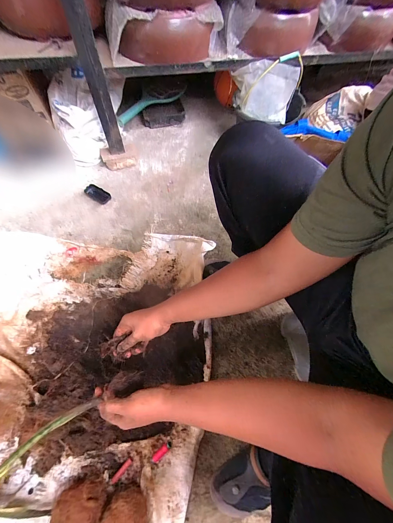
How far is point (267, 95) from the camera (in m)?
0.756
